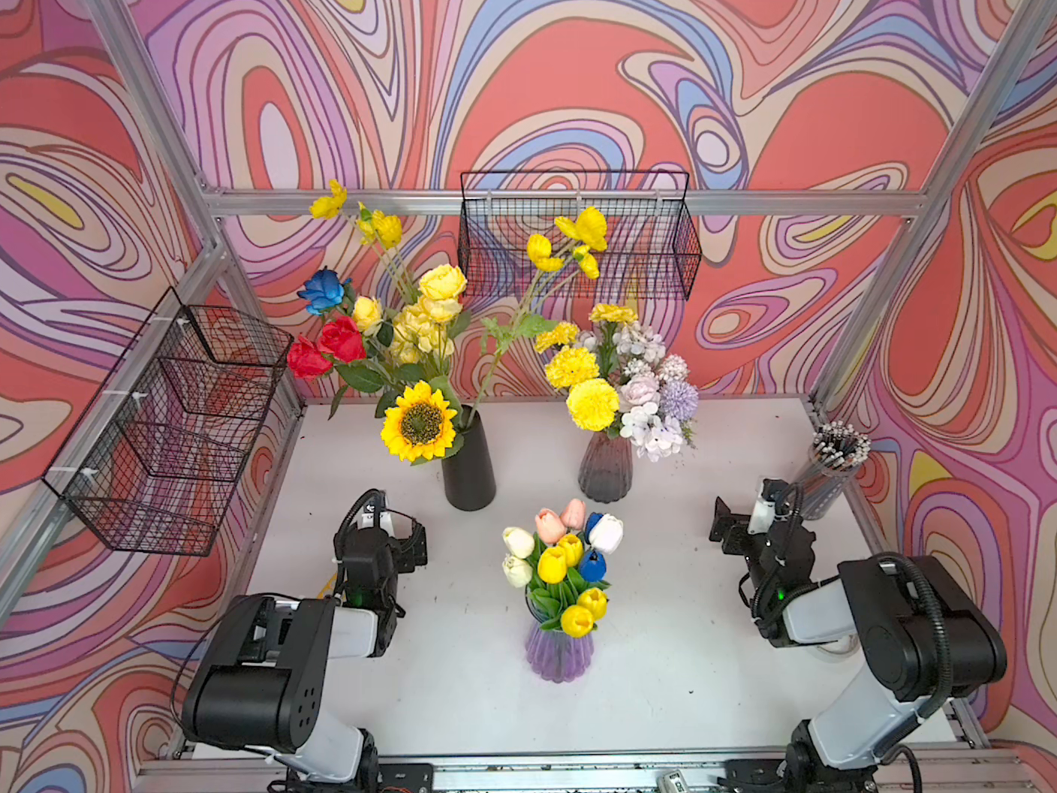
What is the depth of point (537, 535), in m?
0.678
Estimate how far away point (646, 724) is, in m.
0.815
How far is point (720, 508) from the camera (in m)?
0.893
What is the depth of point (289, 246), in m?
0.983
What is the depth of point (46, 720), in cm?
62.7
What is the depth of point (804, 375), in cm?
123.8
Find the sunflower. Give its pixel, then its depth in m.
(420, 424), 0.669 m
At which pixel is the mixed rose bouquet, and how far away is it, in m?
(406, 327), 0.764 m
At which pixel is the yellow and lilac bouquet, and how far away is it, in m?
(614, 370), 0.919 m
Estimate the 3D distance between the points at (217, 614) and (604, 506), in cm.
71.7
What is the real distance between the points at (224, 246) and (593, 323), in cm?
64.7
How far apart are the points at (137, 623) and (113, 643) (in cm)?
4.8
